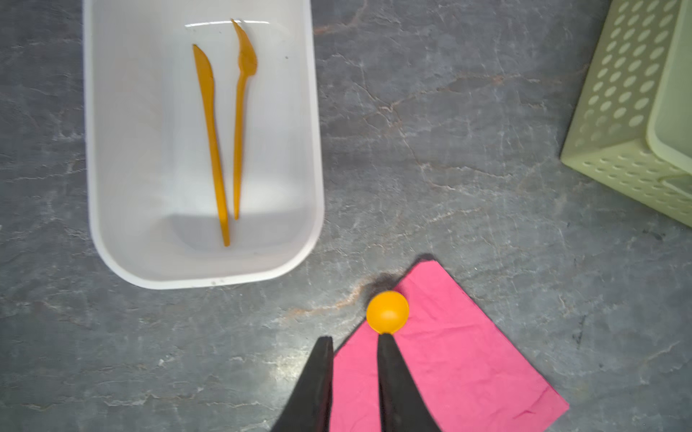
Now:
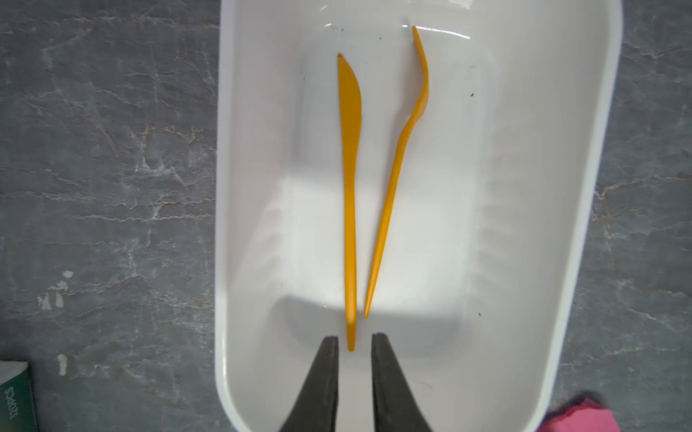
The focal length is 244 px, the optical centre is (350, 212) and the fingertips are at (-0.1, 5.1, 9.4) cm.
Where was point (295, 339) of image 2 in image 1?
[184, 243]
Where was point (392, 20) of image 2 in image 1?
[224, 19]
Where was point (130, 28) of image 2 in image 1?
[50, 48]
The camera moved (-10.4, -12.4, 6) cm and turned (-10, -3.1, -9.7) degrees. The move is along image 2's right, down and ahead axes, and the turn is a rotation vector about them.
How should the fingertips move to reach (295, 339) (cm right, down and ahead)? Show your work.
Match in image 1: (184, 243)
Lens distortion: small
Corrected for the turn = (184, 243) rotated by (10, 3.1, 9.7) degrees = (203, 174)
Shift in y = 174 - 339 = -165 px
Pixels from centre = 174 - 212 = -38 px
Depth = (focal length * move down - pixels from centre * move ahead) / shift = (244 * (-12.4) - (-38) * 6) / (-165) = (-3025.6 - (-228)) / (-165) = -2797.6 / (-165) = 17.0 cm
Right of the camera ~ -3.9 cm
Down from the camera ~ 8.3 cm
Offset = (right, down, depth) - fingertips = (-3.9, 8.3, 17.0) - (-0.1, 5.1, 9.4) = (-3.8, 3.2, 7.6) cm
Between the fingers? no
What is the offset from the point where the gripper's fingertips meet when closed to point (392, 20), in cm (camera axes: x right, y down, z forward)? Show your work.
Match in image 1: (224, 19)
Lens distortion: small
Corrected for the turn = (224, 19) rotated by (10, 3.1, 9.7) degrees = (262, -78)
Shift in x = 262 - 392 = -130 px
Pixels from centre = 262 - 350 = -88 px
Depth = (focal length * move right - pixels from centre * move ahead) / shift = (244 * (-10.4) - (-88) * 6) / (-130) = (-2537.6 - (-528)) / (-130) = -2009.6 / (-130) = 15.5 cm
Right of the camera ~ 2.7 cm
Down from the camera ~ -11.4 cm
Offset = (right, down, depth) - fingertips = (2.7, -11.4, 15.5) - (-0.1, 5.1, 9.4) = (2.8, -16.5, 6.1) cm
Between the fingers? no
